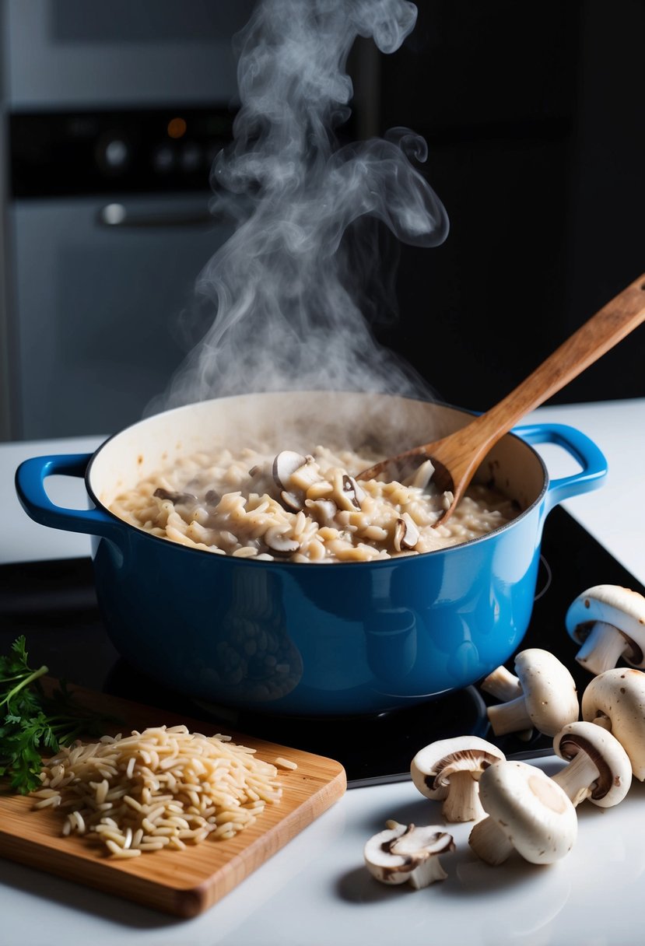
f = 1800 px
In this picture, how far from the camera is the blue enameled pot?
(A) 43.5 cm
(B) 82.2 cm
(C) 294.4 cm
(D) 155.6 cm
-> (B) 82.2 cm
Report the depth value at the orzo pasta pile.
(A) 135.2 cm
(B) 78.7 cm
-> (B) 78.7 cm
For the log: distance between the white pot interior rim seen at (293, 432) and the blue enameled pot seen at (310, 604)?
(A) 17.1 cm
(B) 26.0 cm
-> (B) 26.0 cm
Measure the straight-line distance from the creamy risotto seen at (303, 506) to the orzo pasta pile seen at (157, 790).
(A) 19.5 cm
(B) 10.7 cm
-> (A) 19.5 cm
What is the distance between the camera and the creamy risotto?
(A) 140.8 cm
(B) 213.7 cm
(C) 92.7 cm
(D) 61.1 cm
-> (C) 92.7 cm
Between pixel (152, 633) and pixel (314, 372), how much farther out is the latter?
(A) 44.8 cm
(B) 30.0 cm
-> (B) 30.0 cm
